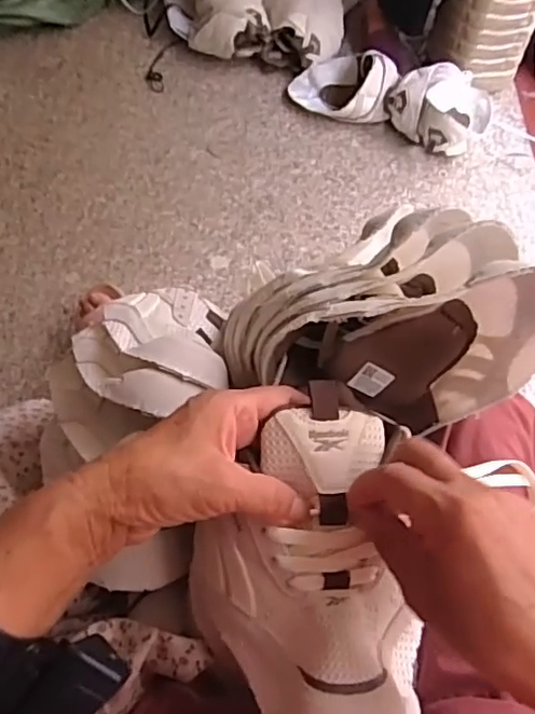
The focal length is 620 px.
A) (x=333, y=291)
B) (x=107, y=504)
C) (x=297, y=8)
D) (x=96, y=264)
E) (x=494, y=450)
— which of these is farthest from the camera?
(x=297, y=8)

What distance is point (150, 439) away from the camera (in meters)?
0.311

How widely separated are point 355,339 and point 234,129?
3.270 feet

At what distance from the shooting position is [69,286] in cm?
106.5

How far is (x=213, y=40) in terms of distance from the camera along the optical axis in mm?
1346

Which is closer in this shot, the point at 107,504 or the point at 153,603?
the point at 107,504

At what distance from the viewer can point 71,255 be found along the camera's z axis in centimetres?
109.9

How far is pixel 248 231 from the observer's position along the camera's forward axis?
45.10 inches

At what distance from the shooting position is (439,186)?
123.0cm

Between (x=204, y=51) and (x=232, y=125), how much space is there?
208 millimetres

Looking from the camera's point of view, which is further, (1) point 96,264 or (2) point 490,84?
(2) point 490,84

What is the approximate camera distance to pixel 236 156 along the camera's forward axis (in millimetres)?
1251

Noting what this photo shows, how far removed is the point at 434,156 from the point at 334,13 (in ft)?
1.333

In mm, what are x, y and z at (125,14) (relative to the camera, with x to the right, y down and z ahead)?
(-323, -783, 1494)

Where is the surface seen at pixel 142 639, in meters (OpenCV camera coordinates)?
(-0.074, 0.169, 0.362)

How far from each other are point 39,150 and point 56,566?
1.123 metres

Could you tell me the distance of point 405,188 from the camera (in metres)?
1.225

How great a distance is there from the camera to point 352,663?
0.998 feet

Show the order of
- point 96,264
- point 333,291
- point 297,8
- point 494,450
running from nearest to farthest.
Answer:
point 333,291
point 494,450
point 96,264
point 297,8

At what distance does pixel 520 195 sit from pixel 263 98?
57.5cm

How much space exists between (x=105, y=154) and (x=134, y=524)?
3.551 feet

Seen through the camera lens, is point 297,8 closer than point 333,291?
No

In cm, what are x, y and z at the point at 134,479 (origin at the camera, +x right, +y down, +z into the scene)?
(-6.3, 5.9, 29.3)
